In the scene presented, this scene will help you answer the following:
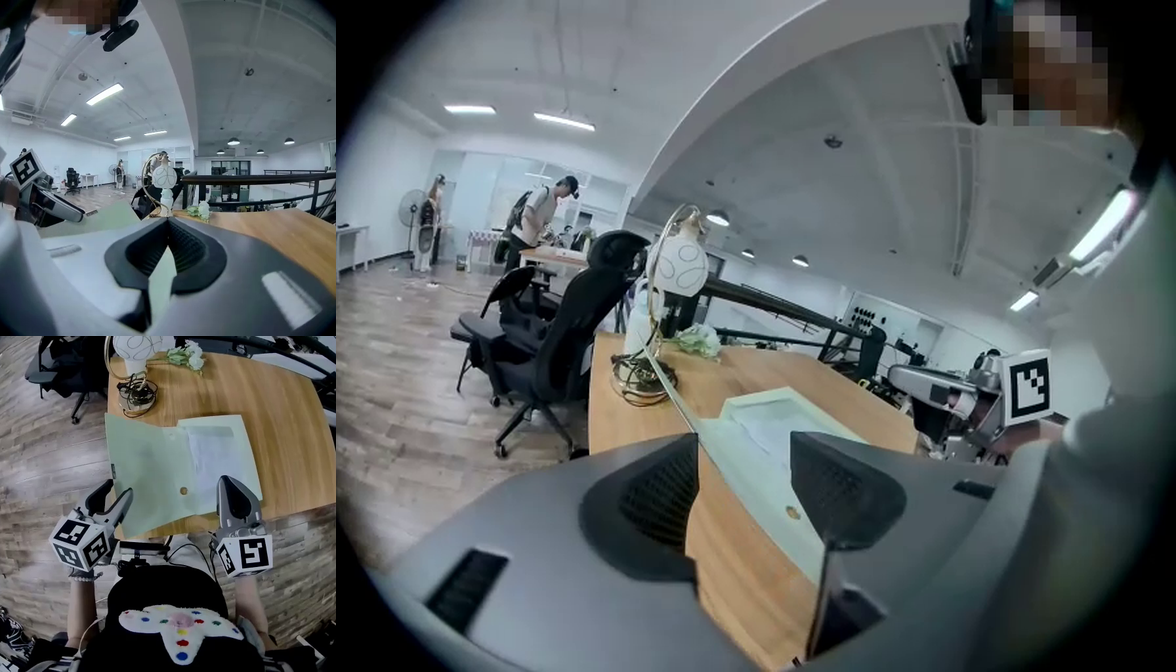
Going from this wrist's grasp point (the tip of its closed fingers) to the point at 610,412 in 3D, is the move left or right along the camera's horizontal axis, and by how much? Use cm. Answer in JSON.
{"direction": "left", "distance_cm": 27.8}

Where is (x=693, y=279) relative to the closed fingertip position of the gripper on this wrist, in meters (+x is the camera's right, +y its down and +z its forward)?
(-0.130, -0.166, 0.281)

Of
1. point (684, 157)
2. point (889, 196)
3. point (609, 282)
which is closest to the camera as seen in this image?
point (609, 282)

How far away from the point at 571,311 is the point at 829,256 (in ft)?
22.037

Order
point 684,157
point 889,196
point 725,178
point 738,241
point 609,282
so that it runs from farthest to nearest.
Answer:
1. point 738,241
2. point 725,178
3. point 684,157
4. point 889,196
5. point 609,282

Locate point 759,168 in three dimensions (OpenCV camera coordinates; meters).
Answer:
(0.133, -3.571, 3.470)

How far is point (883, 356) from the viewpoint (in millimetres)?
2306

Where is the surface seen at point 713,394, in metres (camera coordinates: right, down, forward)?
(-0.106, 0.159, 0.510)

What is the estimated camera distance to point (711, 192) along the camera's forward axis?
4.987m

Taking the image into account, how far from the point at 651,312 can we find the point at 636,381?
172mm

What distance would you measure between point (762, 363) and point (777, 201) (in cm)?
531.1

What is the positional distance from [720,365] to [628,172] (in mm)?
5230

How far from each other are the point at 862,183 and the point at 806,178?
1122 millimetres

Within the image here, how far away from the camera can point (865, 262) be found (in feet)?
17.477

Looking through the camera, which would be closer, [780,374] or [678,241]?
[678,241]

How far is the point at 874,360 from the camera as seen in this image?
208.3cm

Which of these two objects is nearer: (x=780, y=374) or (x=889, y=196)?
(x=780, y=374)

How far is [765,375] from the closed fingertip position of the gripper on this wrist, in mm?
651

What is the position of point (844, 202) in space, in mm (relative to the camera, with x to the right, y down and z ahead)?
(2005, -2902, 3642)

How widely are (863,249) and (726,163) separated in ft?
14.288

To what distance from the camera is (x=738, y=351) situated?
2.943 ft

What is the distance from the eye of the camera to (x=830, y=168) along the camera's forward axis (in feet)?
9.186

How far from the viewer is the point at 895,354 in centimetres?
217.5

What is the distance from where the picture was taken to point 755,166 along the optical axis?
344.7 centimetres

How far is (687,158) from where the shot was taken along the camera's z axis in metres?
3.555

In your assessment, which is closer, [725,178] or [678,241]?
[678,241]

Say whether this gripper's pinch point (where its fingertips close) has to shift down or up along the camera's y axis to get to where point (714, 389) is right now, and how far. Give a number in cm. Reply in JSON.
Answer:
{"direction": "down", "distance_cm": 9.9}
